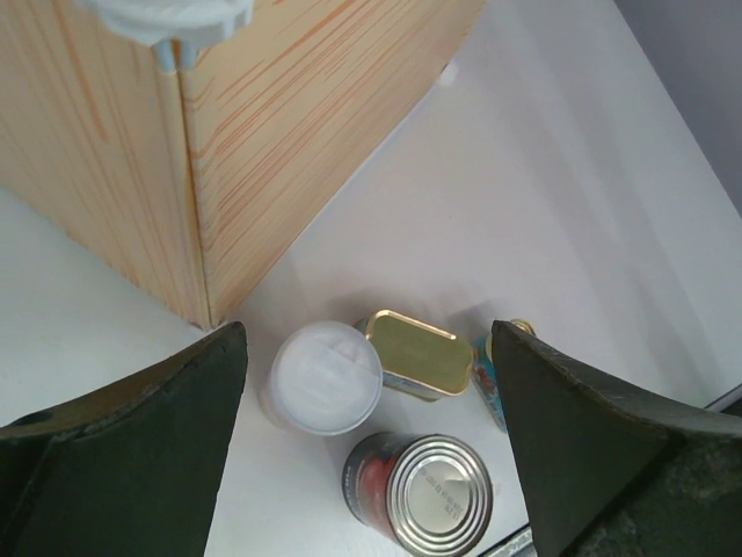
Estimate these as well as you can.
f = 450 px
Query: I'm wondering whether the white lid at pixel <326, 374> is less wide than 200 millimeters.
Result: Yep
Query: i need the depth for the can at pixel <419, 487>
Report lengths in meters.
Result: Approximately 0.276 meters
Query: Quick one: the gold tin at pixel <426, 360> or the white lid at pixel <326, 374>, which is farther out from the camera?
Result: The gold tin
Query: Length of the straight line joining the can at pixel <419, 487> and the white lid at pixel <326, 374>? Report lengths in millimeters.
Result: Approximately 92 millimeters
